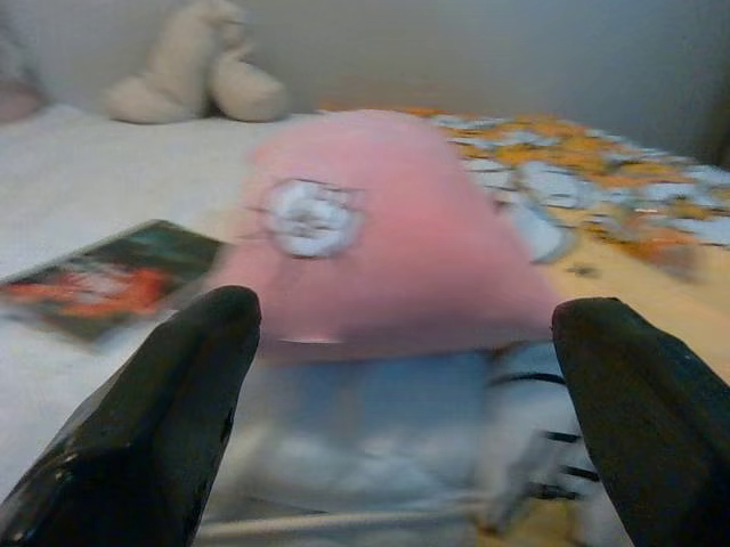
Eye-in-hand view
Which one is more in the foreground, the point at <455, 186> or the point at <272, 242>?
The point at <272, 242>.

Is it the point at <643, 328> or the point at <333, 524> that's farther from the camera?
The point at <333, 524>.

distance from camera to the point at <671, 359>? A rough figure will do.
0.07 m.

From the viewpoint of this shot, is the point at <558, 458> under 0.52 m away?
Yep.

What is the true 3D distance from the point at <455, 186> to the point at <272, 242>? A rough figure will do.
0.16 m.

Depth reading at the point at <557, 437>? A rough figure will do.
0.35 m.

